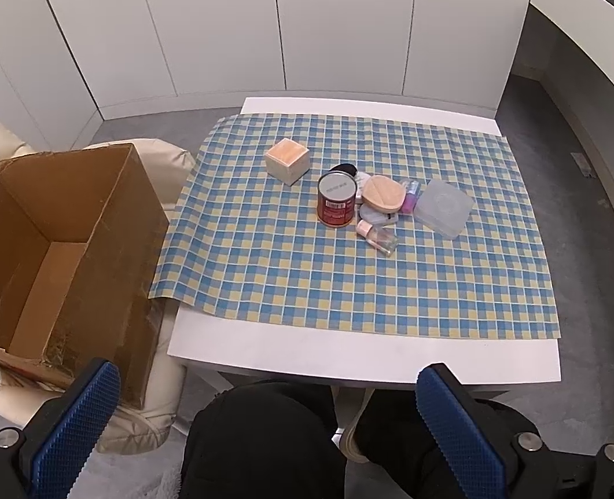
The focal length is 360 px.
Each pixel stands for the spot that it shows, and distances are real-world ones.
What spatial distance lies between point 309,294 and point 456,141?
1.400 feet

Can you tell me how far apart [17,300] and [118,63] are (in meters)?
1.196

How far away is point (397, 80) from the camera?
1311mm

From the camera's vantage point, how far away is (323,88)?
54.01 inches

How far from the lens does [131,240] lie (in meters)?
0.389

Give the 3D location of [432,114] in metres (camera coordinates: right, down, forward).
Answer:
(0.266, -0.279, 0.679)

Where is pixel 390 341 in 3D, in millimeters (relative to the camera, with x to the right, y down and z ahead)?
(108, 114, 436)

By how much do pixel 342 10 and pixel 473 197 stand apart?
0.920m

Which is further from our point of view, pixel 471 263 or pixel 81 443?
pixel 471 263

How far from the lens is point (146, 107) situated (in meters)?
1.461

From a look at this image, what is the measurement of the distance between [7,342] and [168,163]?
0.429 m

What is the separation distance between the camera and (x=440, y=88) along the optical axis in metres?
1.315

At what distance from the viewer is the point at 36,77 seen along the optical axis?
3.350 feet

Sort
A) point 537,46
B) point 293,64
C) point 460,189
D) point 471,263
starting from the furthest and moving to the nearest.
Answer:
point 537,46 → point 293,64 → point 460,189 → point 471,263

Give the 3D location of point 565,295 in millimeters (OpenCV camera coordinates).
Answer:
(871, 140, 967)

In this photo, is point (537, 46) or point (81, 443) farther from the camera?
point (537, 46)

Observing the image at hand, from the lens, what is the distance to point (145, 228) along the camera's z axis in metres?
0.425

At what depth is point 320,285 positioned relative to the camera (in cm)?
47.9

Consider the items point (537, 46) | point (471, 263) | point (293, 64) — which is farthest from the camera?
point (537, 46)

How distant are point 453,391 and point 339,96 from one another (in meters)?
1.480

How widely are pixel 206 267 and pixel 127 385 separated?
0.642ft

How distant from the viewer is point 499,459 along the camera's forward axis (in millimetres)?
65

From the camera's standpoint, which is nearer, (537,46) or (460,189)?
(460,189)
